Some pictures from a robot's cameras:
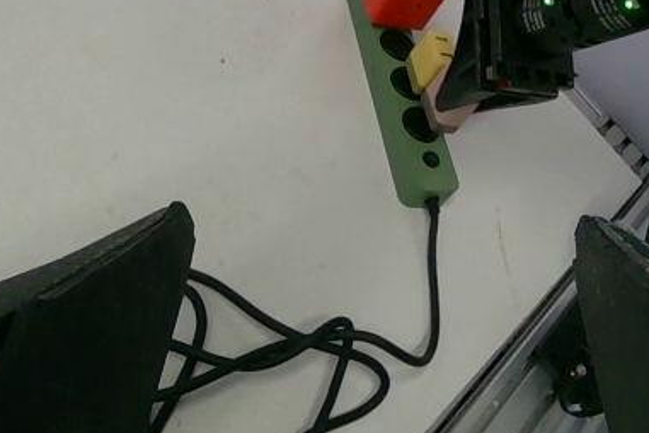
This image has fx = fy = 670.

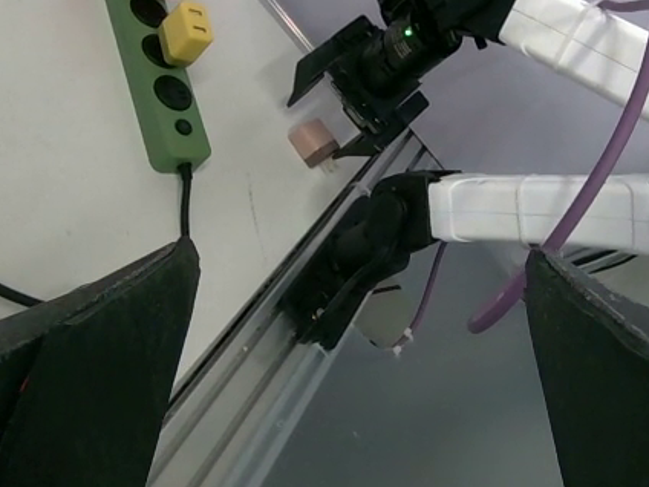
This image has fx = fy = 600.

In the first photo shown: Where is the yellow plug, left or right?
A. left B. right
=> B. right
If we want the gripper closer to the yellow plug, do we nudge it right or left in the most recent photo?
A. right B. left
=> B. left
